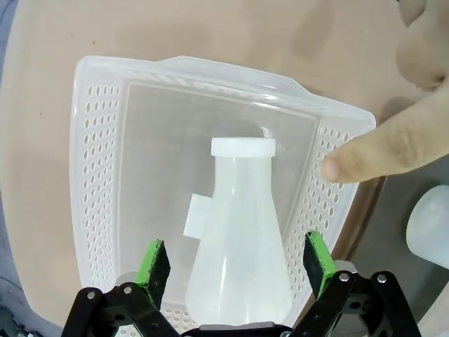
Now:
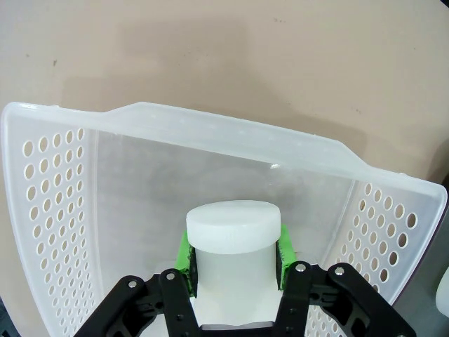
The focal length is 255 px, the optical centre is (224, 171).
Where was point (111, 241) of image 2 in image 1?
[132, 178]
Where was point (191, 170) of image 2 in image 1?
[198, 117]
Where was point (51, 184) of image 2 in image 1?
[98, 122]
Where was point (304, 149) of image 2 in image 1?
[271, 82]
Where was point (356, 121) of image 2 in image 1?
[314, 82]
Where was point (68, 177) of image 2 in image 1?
[107, 120]
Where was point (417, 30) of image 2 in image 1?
[364, 18]
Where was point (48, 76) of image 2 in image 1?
[87, 50]
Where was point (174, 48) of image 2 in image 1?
[187, 33]
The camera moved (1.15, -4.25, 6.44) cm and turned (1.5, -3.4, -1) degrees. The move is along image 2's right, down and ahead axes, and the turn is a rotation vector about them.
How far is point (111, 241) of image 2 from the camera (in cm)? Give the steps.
In image 1: (132, 178)
Lens distortion: too large to triangulate
Depth ≈ 17.8 cm
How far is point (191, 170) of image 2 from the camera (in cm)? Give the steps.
In image 1: (198, 117)
Lens distortion: small
With the camera's turn undone = (198, 117) rotated by (-1.5, 3.4, 1) degrees = (214, 124)
Disparity in y = 124 − 170 = -46 px
Pixels from centre = 124 − 171 = -47 px
Depth = (focal length × move down − pixels from centre × move ahead) / disparity = (255 × (-4.25) − (-47) × 6.44) / (-46) = (-1083.75 − (-302.68)) / (-46) = -781.07 / (-46) = 17.0 cm
